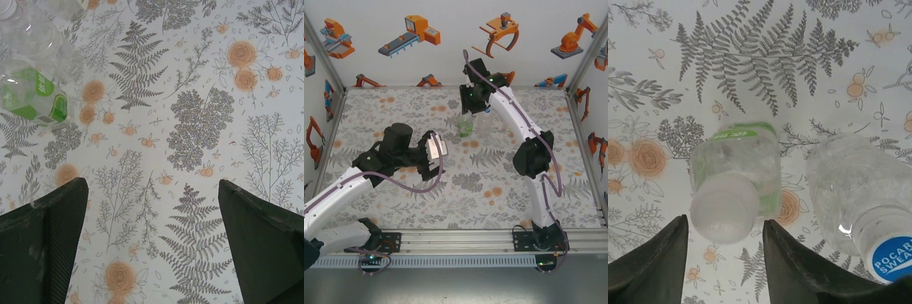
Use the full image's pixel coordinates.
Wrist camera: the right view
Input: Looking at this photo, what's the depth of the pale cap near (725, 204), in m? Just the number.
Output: 0.144
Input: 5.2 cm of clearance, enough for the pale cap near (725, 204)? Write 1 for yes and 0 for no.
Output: 1
